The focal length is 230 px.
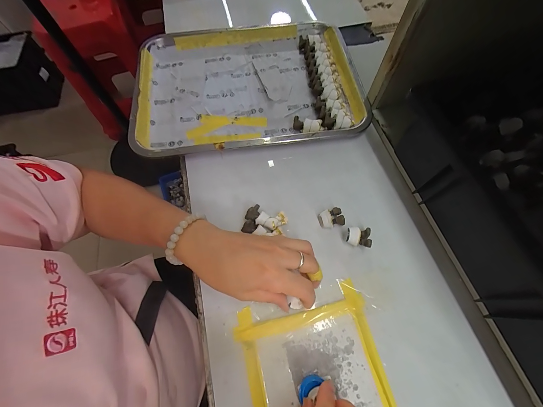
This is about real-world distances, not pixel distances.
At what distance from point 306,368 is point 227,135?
303mm

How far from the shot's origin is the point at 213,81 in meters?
0.388

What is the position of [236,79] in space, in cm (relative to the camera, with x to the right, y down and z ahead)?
(-5.9, -20.9, 39.3)

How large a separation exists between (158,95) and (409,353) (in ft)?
1.588

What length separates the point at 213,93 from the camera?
0.378 metres

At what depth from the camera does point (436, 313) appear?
0.828 feet

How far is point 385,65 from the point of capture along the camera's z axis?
29.7 centimetres

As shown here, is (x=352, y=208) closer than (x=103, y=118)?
Yes

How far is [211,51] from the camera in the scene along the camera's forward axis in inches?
16.26

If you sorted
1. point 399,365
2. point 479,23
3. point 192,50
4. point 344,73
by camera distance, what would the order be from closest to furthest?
point 399,365
point 479,23
point 344,73
point 192,50

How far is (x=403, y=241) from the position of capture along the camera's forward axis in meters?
0.290

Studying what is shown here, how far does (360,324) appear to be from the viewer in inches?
9.82

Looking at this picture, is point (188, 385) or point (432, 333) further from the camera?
point (188, 385)

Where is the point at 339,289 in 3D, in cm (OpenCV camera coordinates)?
(7.8, 9.8, 26.6)

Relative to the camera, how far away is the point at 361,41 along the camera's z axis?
1.440 feet

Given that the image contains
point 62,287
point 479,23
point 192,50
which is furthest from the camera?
point 192,50

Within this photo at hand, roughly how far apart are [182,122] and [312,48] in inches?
9.83

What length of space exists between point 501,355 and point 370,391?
0.464ft

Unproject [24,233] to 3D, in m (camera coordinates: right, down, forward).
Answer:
(-0.211, 0.026, 0.199)

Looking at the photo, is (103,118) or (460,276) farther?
(103,118)

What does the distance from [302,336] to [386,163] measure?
248 millimetres

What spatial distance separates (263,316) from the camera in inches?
10.07

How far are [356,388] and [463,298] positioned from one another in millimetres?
154
